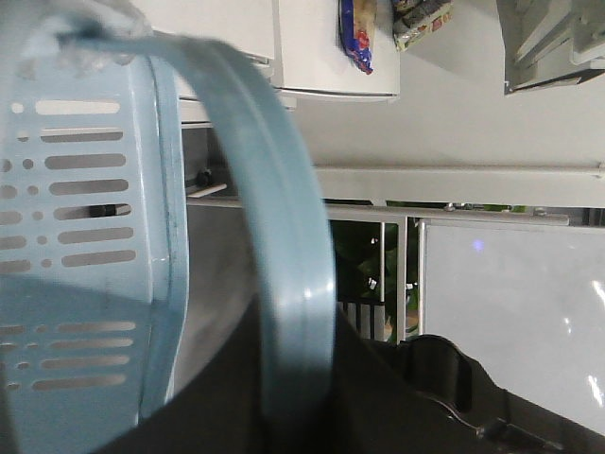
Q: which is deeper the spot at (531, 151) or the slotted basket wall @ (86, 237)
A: the spot at (531, 151)
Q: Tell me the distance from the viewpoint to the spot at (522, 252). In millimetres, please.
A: 1128 mm
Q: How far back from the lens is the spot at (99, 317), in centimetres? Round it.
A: 26 cm
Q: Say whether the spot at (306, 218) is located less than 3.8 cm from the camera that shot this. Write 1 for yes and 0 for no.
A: 0
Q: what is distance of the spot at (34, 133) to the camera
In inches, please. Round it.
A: 10 in
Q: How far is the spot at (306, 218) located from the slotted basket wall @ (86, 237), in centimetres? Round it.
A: 23 cm
